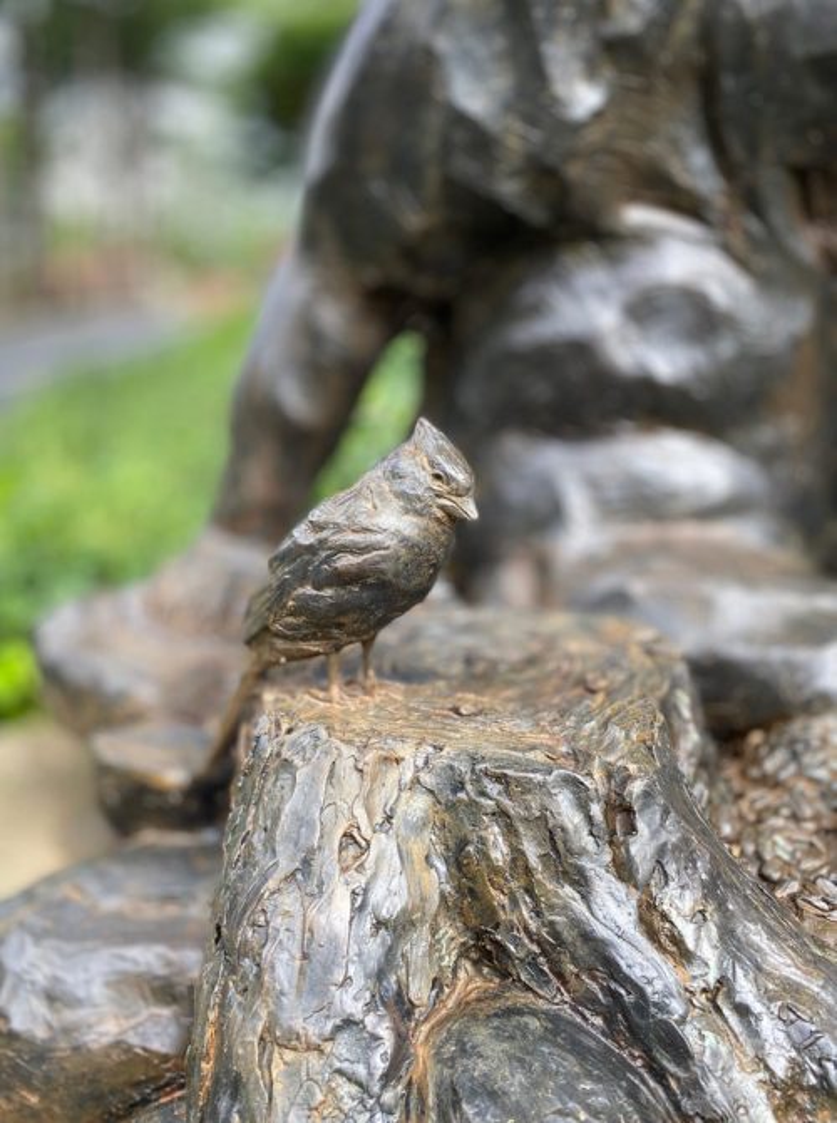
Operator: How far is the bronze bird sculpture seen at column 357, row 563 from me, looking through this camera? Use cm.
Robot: I'd say 84.1 cm.
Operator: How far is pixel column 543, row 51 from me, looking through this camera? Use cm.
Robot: I'd say 112.5 cm.
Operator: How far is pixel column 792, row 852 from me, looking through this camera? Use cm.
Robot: I'd say 90.4 cm.
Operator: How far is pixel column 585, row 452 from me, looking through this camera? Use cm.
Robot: I'd say 120.6 cm.
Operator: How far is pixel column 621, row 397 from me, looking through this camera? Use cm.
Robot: I'd say 119.4 cm.
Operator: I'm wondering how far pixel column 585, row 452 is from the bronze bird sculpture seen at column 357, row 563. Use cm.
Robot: 39.1 cm or so.
